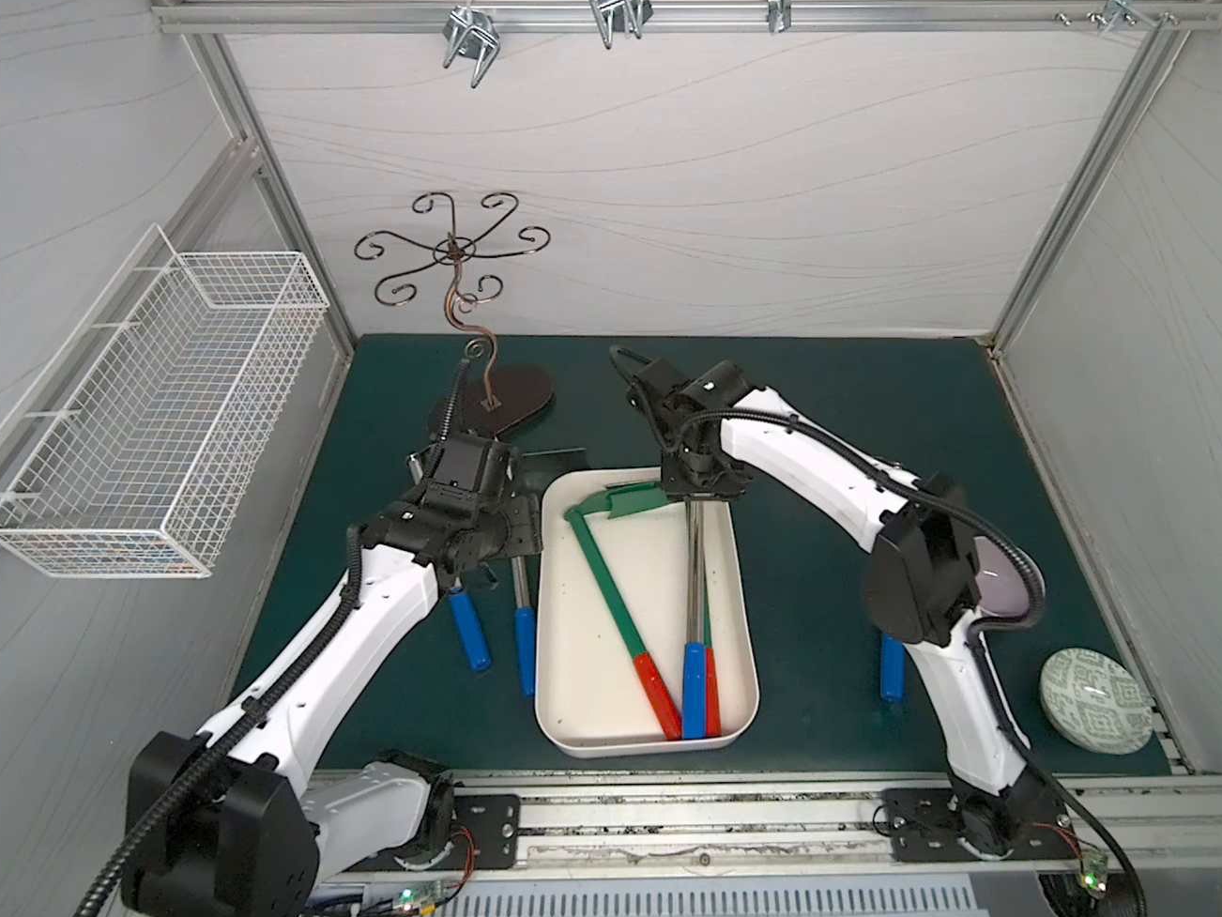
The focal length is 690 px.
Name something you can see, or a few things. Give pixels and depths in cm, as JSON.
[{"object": "white vented cable duct", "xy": [461, 901], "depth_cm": 71.3}, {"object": "green patterned bowl", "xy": [1094, 698], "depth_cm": 83.6}, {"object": "metal clamp hook", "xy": [469, 32], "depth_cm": 77.7}, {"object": "metal clamp hook", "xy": [1123, 3], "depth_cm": 77.9}, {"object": "white wire basket", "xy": [139, 443], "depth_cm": 70.2}, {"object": "aluminium base rail", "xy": [1214, 821], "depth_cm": 77.7}]
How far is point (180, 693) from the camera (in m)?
0.820
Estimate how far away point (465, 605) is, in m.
0.907
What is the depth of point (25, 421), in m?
0.616
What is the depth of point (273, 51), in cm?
87.7
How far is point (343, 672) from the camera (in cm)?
46.8
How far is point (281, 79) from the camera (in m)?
0.902
